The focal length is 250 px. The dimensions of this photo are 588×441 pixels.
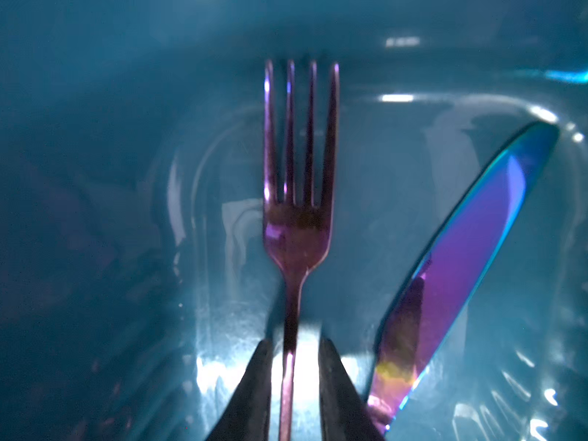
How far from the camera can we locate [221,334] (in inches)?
3.71

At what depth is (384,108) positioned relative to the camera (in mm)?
72

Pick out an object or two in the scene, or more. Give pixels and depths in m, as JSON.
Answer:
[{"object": "fork", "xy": [296, 228], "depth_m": 0.079}, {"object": "purple-blue knife", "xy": [463, 260], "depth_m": 0.082}]

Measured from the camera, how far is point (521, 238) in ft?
0.260

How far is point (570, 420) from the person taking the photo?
0.084 m

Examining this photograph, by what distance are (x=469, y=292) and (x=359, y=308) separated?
3.7 centimetres

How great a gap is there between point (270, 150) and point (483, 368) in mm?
105

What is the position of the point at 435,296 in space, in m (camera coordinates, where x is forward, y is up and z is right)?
(0.085, -0.024, 0.049)

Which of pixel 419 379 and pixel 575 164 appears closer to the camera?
pixel 575 164

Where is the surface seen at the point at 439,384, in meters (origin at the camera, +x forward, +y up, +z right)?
(0.094, -0.057, 0.055)

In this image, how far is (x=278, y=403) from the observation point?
99 millimetres

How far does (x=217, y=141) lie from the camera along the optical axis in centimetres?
7.7

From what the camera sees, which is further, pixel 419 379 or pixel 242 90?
pixel 419 379

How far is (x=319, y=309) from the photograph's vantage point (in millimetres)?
91

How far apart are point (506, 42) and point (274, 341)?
10.8 cm

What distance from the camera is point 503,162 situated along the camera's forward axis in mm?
74

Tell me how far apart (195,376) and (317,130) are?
0.096 m
